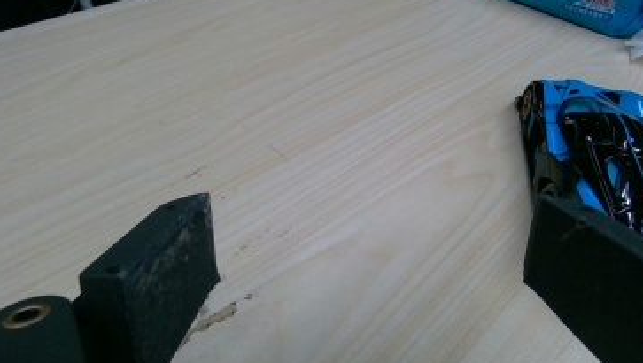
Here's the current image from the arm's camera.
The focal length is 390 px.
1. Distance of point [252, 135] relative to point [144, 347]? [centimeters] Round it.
~18 centimetres
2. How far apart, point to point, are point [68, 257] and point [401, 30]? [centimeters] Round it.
~29 centimetres
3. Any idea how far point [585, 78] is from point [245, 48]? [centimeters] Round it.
~26 centimetres
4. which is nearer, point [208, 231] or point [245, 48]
point [208, 231]
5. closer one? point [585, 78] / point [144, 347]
point [144, 347]
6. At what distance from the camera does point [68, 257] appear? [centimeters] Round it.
~18 centimetres
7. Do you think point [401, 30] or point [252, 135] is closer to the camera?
point [252, 135]
